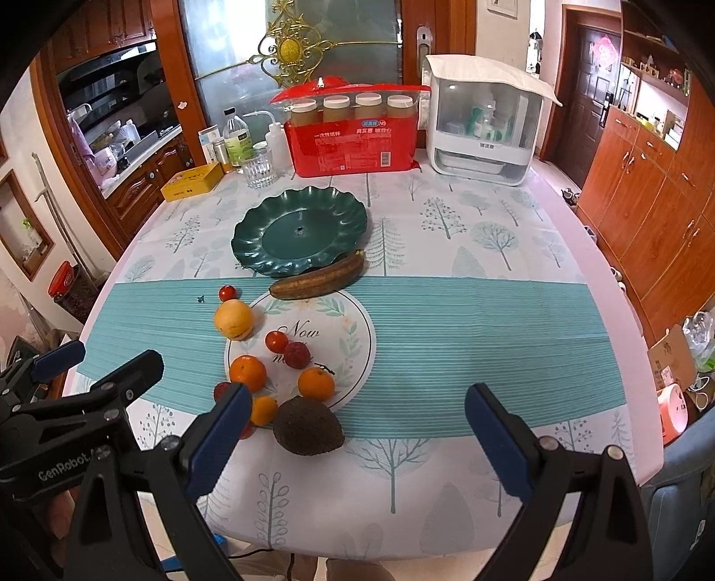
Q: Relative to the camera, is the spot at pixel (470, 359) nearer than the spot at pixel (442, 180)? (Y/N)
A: Y
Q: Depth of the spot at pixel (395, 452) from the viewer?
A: approximately 261 mm
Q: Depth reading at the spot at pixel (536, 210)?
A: approximately 495 mm
